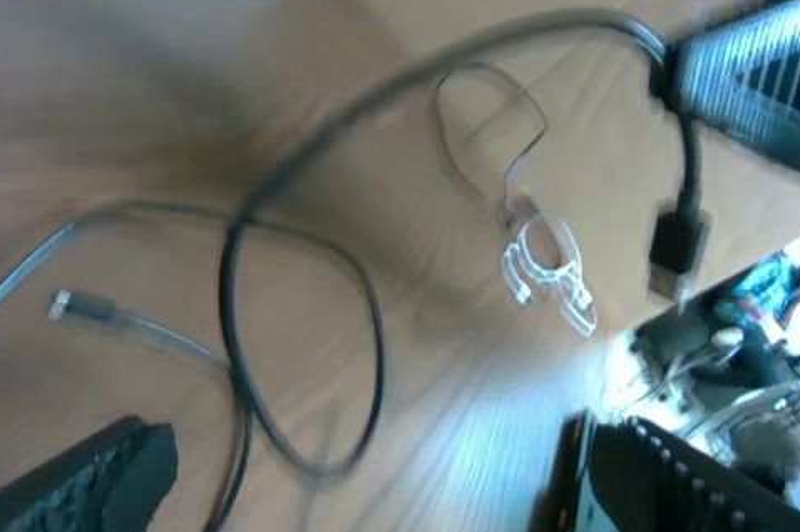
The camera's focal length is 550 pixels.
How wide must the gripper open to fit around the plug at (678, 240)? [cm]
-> 1.4 cm.
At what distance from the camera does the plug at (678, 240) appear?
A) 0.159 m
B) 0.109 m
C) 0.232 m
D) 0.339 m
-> A
